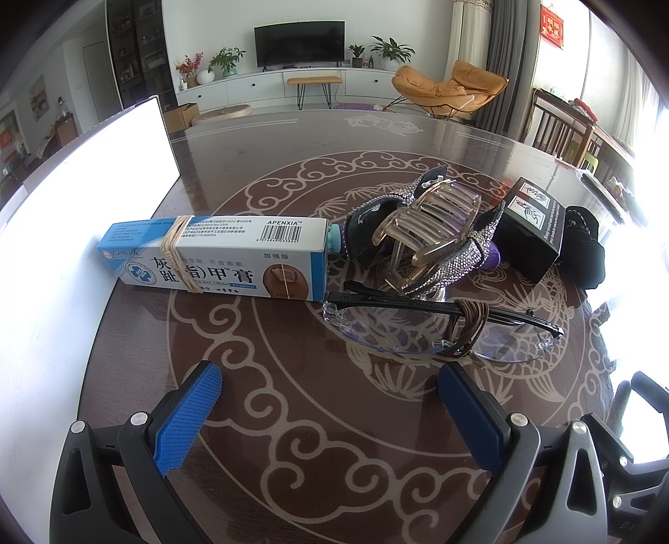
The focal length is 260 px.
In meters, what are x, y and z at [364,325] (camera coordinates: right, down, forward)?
(0.020, 0.019, 0.139)

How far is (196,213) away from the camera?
20.3cm

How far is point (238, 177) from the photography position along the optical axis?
23.8cm

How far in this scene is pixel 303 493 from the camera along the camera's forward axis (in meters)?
0.088

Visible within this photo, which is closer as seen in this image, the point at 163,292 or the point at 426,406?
the point at 426,406

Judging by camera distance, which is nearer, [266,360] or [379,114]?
[266,360]

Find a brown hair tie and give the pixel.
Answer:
(470, 330)

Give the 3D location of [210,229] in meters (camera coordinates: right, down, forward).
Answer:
(-0.060, -0.031, 0.120)

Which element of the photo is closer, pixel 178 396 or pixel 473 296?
pixel 178 396

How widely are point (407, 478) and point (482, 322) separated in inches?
3.22

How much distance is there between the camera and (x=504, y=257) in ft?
0.554

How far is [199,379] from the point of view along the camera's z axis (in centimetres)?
9.3

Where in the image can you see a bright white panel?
(62, 235)

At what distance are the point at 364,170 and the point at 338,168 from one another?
0.026 meters

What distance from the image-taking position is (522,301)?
14.7 centimetres

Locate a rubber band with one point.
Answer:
(171, 249)

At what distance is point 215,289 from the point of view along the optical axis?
146 millimetres

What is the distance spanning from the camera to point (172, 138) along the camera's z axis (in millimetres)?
364

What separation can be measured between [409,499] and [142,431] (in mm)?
112

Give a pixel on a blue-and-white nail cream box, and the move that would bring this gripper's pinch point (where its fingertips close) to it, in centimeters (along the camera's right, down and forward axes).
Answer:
[218, 256], offset (-5.5, -5.1, -1.0)

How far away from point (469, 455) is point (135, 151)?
0.328 meters
